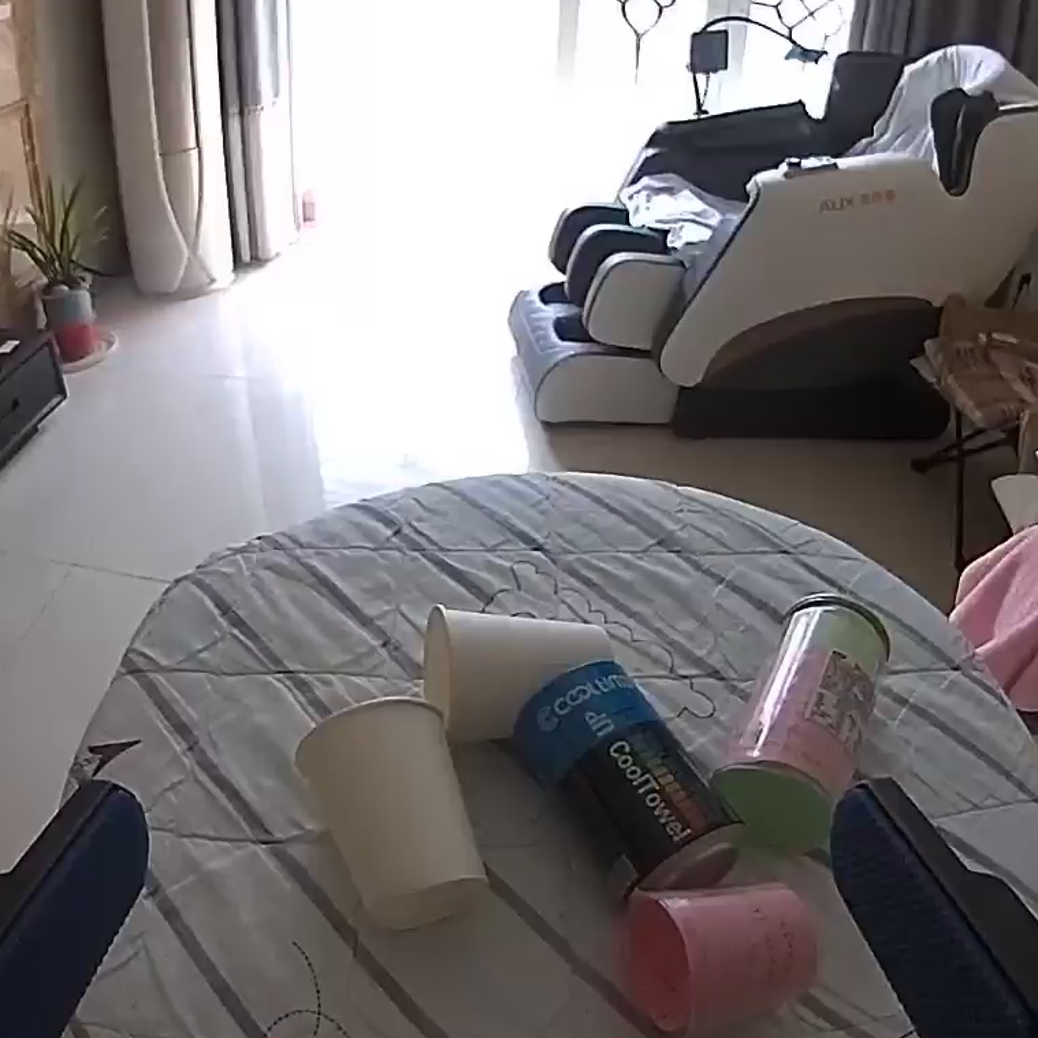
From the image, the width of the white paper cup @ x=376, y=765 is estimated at 60mm.
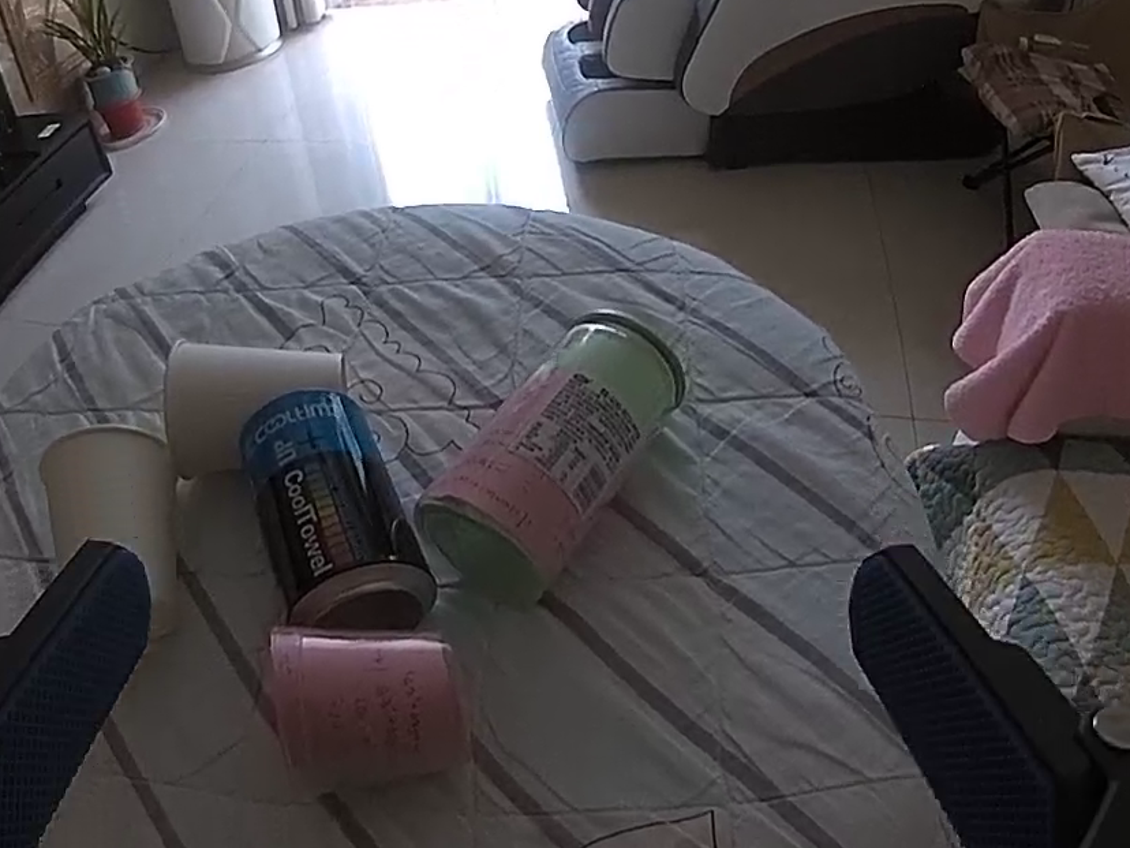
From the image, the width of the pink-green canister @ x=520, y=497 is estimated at 61mm.
